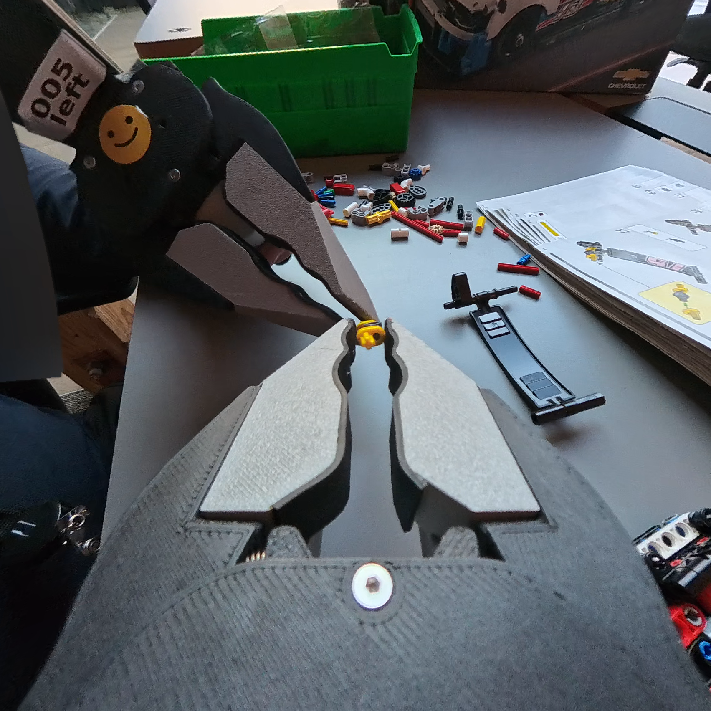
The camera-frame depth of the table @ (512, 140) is 0.41m.
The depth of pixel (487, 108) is 0.48m.
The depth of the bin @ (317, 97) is 0.36m.
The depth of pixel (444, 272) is 0.27m.
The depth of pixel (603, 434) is 0.18m.
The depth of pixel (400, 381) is 0.10m.
